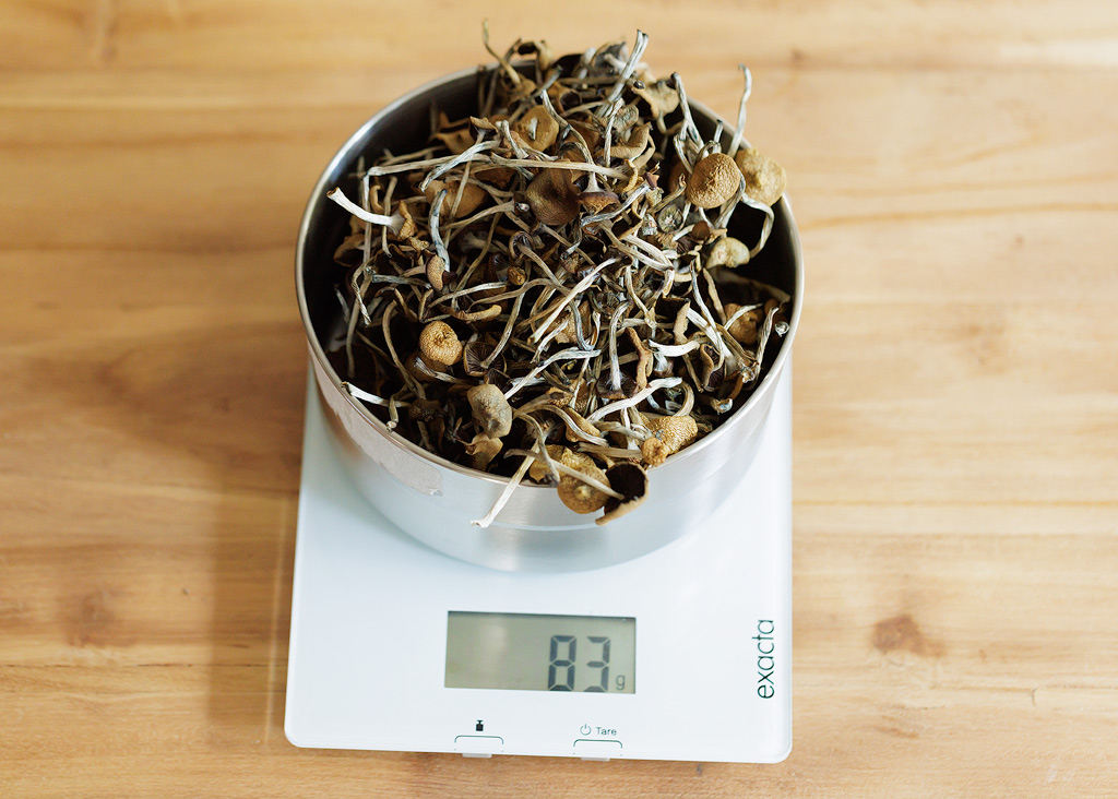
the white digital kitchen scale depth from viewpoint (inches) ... 17.3
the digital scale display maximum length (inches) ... 2.3
